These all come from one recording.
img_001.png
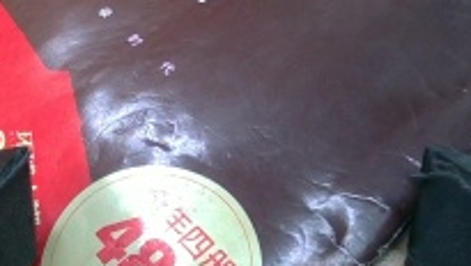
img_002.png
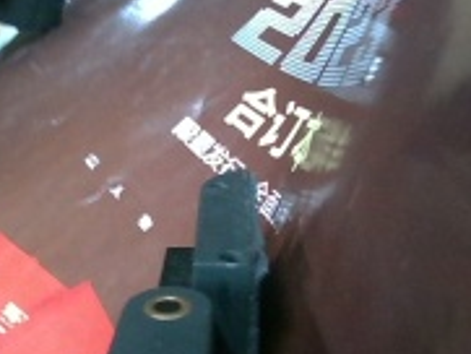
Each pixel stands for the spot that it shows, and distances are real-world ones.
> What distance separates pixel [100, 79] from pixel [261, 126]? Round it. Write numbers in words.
Two inches
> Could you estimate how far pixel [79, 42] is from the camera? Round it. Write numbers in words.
Seven inches
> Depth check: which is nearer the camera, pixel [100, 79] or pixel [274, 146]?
Pixel [274, 146]
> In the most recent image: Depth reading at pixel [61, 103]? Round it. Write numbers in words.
Seven inches
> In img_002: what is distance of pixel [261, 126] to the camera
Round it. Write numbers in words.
Six inches
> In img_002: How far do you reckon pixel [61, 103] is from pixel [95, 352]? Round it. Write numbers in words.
Three inches
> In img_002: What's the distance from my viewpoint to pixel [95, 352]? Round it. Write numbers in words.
Four inches
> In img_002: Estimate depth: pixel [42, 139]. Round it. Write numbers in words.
Seven inches
